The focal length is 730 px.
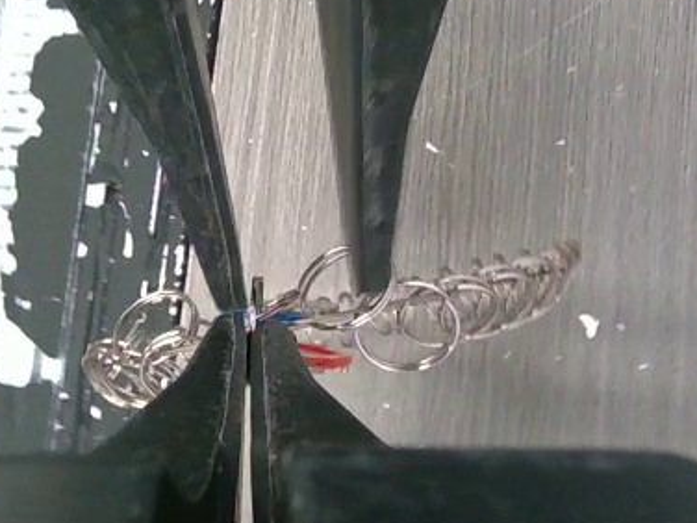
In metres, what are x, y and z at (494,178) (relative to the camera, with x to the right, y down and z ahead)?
(0.067, -0.039, 0.348)

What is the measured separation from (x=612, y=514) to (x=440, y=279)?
0.312 m

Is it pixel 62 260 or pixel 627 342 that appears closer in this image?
pixel 627 342

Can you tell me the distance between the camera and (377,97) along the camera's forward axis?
0.391ft

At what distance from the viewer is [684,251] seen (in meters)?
0.333

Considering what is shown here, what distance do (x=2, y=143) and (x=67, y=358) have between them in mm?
127

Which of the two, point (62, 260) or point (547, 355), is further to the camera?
point (62, 260)

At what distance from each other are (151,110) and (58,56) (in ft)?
1.033

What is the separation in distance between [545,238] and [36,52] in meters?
0.288

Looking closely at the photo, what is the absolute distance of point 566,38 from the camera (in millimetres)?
349

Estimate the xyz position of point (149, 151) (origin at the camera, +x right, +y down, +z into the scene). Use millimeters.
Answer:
(-105, -58, 375)

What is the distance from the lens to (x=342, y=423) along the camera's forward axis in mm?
92

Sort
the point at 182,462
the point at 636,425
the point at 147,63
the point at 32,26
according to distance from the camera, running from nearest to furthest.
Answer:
the point at 182,462 < the point at 147,63 < the point at 636,425 < the point at 32,26

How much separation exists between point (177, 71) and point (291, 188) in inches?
9.92

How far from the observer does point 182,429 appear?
8.7cm

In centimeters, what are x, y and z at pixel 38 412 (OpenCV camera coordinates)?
(-16.4, 8.0, 37.0)

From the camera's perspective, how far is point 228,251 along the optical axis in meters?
0.135

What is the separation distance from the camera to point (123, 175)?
14.78 inches

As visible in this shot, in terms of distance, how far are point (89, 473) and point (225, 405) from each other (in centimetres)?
6.4

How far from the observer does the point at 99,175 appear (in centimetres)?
37.7

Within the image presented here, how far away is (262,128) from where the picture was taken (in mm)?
367

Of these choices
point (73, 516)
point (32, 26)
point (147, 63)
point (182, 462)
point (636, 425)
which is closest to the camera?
point (73, 516)

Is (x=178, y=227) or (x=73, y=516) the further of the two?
(x=178, y=227)
